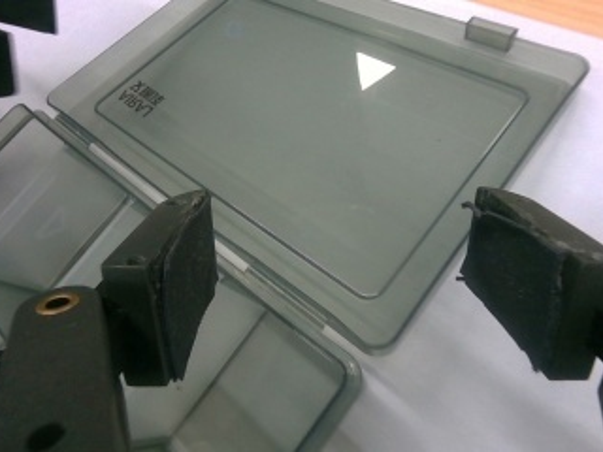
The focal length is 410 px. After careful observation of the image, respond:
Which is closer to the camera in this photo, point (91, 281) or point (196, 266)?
point (196, 266)

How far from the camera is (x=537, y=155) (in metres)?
0.153

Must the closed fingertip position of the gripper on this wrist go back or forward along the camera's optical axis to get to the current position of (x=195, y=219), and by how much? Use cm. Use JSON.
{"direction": "back", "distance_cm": 2.3}

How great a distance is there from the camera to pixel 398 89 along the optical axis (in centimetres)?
18.3

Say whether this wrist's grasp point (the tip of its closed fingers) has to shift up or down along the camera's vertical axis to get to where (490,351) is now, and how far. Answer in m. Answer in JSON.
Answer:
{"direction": "down", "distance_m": 0.035}

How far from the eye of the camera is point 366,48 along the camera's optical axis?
0.198 metres

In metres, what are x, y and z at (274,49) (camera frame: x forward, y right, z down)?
(0.216, -0.014, -0.093)

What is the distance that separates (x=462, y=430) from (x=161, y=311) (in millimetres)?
105

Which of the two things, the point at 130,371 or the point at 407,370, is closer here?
the point at 130,371

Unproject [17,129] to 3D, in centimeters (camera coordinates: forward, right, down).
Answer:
(19.4, -13.2, -4.5)

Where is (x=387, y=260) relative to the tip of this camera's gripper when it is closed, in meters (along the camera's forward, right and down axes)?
(0.042, 0.021, 0.007)

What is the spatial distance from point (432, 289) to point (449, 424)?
0.044m

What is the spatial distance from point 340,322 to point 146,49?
0.671 ft

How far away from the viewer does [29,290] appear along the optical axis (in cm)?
18.7

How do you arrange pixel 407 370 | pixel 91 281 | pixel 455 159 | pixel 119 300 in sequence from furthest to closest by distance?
pixel 91 281, pixel 455 159, pixel 407 370, pixel 119 300

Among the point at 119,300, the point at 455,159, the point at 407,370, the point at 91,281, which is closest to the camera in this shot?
the point at 119,300

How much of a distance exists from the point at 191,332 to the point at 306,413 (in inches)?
2.96

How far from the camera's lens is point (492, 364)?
13.1 cm

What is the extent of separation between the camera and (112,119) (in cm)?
23.3

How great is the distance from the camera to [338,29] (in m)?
0.208

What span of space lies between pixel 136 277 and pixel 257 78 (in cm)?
16.5

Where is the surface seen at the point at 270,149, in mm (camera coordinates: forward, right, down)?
(191, -14, -36)

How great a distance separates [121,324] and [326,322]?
0.299 feet

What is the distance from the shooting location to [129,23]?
266 millimetres

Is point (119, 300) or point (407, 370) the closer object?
point (119, 300)

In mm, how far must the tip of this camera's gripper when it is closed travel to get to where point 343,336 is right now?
50

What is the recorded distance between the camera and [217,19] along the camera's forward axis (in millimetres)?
240
